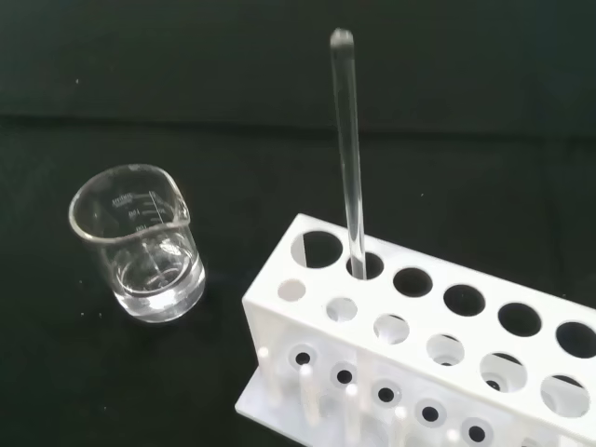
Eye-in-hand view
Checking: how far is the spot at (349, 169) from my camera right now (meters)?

It's 0.248 m away.

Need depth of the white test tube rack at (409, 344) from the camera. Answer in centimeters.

It's about 28.8 cm away.

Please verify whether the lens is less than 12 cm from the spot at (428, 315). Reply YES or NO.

NO

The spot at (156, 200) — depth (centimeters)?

Close to 40.2 cm.

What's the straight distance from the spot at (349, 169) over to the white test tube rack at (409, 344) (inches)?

Around 3.9 in, point to point.

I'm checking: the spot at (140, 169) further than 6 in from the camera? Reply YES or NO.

YES

